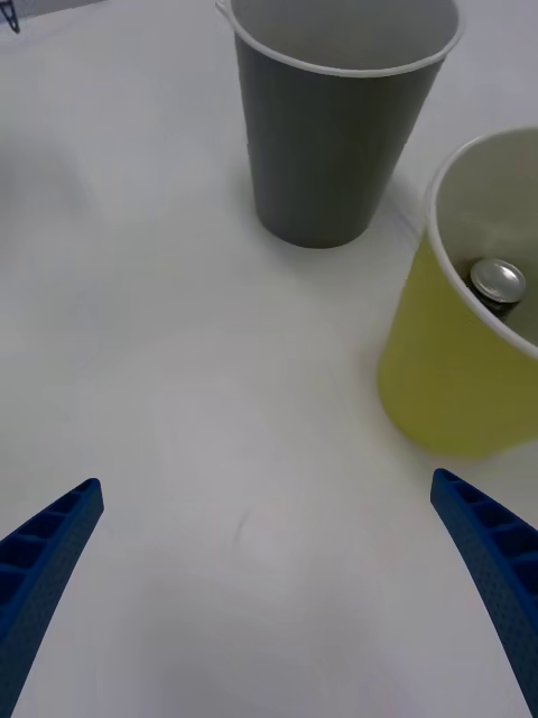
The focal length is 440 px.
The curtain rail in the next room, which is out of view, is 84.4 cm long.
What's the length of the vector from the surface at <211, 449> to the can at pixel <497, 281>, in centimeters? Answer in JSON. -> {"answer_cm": 30.5}
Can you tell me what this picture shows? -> Two open cup-shaped containers, one dark gray and one yellow-green, stand on a white surface, with blue gripper fingers at the lower edges.
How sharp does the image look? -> The image looks somewhat soft and slightly blurry.
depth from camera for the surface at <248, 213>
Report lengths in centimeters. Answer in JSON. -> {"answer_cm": 57.3}
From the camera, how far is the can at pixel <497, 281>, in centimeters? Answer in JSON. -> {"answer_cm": 39.3}
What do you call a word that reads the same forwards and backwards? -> A palindrome
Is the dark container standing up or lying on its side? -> Standing upright
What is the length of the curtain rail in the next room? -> 84.4 cm
